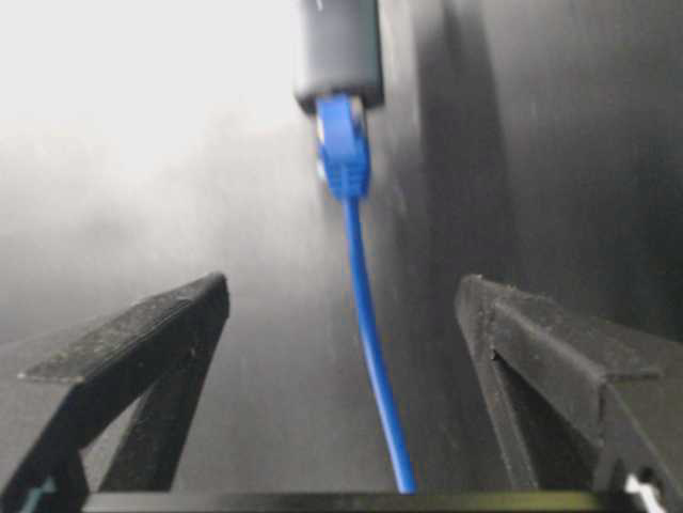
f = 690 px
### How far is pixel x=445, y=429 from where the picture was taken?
about 9 inches

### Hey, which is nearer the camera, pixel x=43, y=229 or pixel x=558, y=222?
pixel x=558, y=222

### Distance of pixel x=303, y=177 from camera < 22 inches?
yes

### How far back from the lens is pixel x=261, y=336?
about 9 inches

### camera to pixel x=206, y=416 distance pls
about 9 inches

